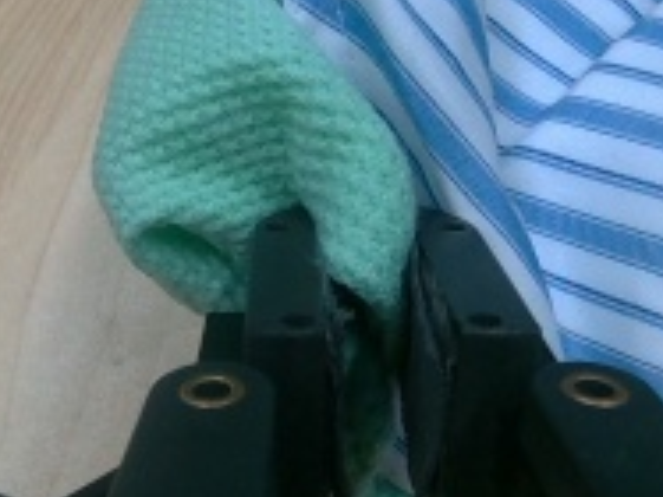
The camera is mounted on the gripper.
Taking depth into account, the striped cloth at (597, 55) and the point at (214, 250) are 2.7 inches apart.
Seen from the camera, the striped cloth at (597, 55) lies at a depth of 4.9 inches.
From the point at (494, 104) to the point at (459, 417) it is 2.2 inches.
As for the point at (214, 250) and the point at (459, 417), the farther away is the point at (214, 250).
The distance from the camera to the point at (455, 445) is 3.2 inches.
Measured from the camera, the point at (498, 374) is 3.1 inches away.
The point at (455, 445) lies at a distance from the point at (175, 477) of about 1.3 inches.
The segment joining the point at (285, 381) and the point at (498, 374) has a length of 0.9 inches.
